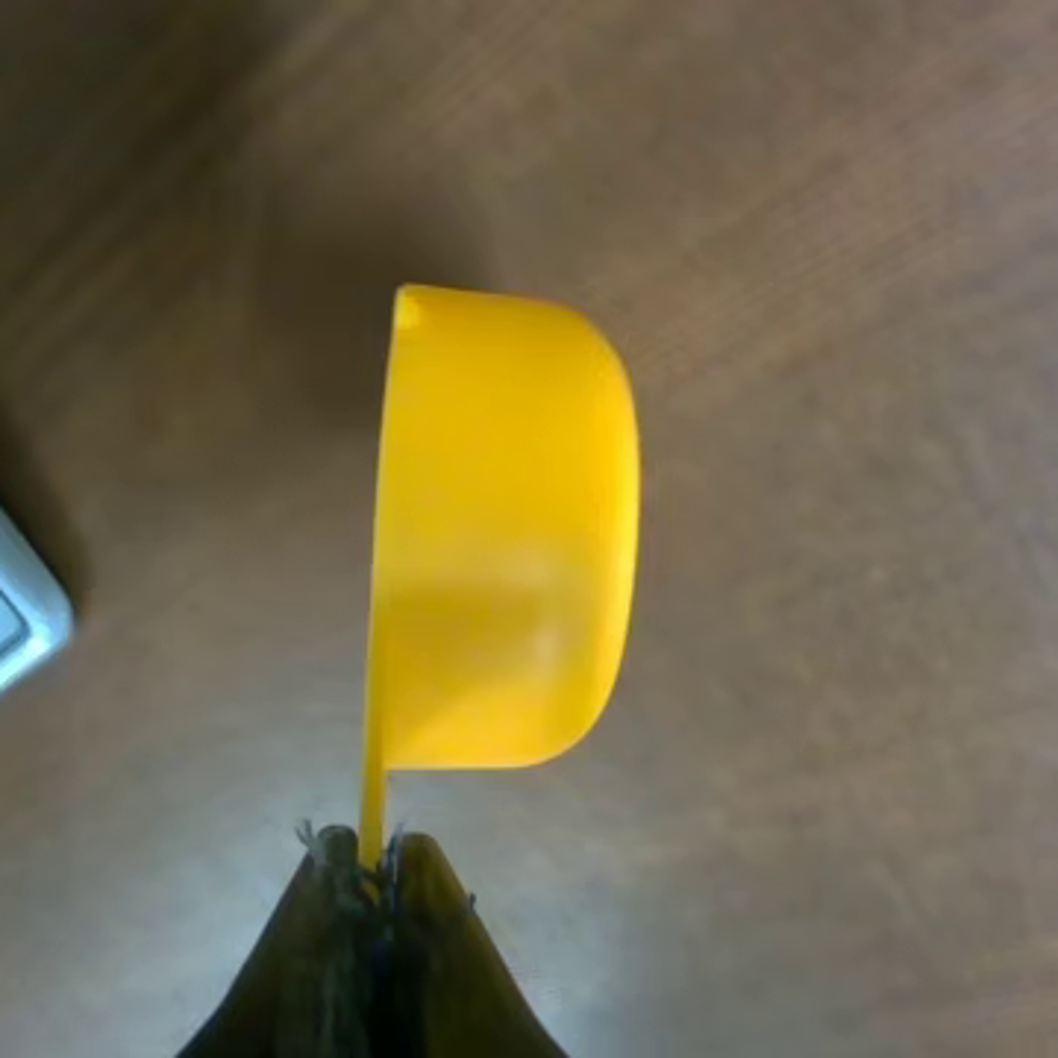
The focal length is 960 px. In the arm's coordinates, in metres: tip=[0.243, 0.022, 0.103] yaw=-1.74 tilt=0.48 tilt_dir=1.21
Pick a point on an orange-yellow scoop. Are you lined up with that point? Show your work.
Orange-yellow scoop: pixel (504, 553)
Spot straight below the gripper: (648, 536)
Error right in the picture ≈ 0.003 m
Error up in the picture ≈ 0.028 m
Picture right, in the arm's axes = (cos(yaw), sin(yaw)) = (cos(-1.74), sin(-1.74)) = (-0.168, -0.986)
Picture up, in the arm's axes = (-sin(yaw), cos(yaw)) = (0.986, -0.168)
Move = error right · picture right + error up · picture up = 0.003 · (-0.168, -0.986) + 0.028 · (0.986, -0.168) = (0.027, -0.008) m
Target = tip + move = (0.243, 0.022) + (0.027, -0.008) = (0.270, 0.014) m
Distance to move = √(0.027² + (-0.008)²) = 0.028 m
Lined up (within 0.02 m)? 0.028 ≥ 0.02, so no
